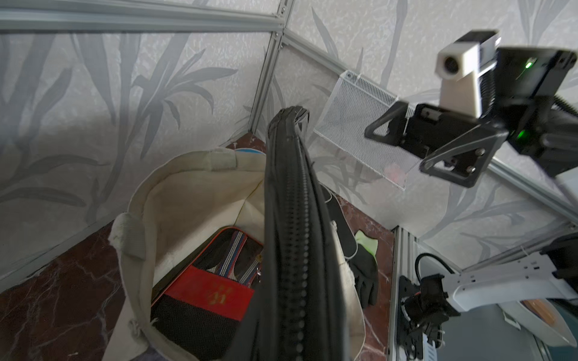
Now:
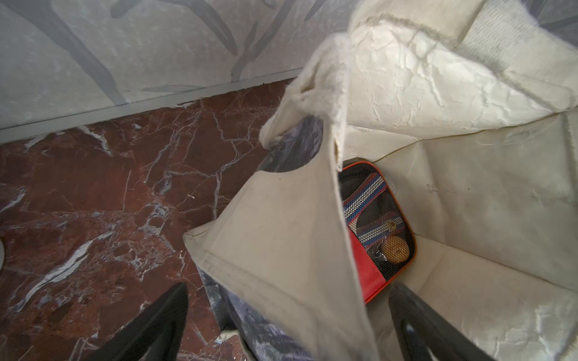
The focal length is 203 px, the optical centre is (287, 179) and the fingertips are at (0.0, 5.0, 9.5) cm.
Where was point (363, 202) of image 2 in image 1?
[233, 255]
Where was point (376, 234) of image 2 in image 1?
[251, 270]
